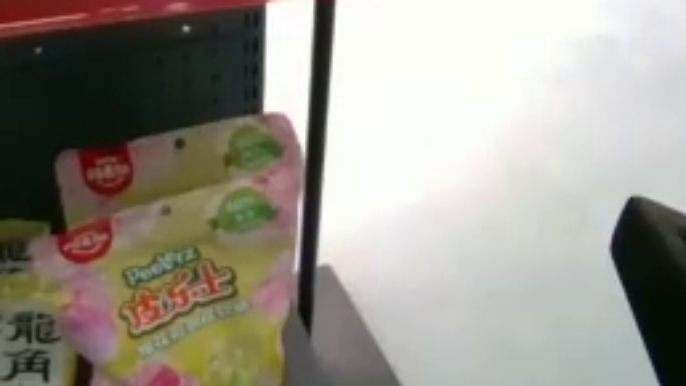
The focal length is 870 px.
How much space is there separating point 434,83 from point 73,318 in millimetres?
1525

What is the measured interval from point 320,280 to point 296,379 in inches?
30.93

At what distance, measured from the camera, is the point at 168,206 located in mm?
530

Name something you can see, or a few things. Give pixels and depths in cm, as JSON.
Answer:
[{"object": "snack bags", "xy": [155, 286], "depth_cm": 55.9}]

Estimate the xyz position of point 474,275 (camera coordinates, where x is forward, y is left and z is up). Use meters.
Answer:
(1.602, -0.230, -0.152)

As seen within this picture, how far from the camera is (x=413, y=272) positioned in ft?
5.211

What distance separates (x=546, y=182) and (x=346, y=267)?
47.4 centimetres

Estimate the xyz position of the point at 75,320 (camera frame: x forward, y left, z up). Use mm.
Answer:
(544, 173, -84)

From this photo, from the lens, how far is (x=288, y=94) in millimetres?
1914

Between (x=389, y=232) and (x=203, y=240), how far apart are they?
1.109 m

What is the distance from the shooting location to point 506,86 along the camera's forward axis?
2003 mm

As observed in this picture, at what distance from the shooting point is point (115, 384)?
1.905ft

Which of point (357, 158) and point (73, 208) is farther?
point (357, 158)

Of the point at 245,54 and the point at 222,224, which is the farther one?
the point at 245,54

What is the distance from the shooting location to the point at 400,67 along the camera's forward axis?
201.6cm

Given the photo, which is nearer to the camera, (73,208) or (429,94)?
(73,208)

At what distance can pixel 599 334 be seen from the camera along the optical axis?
154.6 centimetres

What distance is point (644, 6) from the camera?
2.285 meters
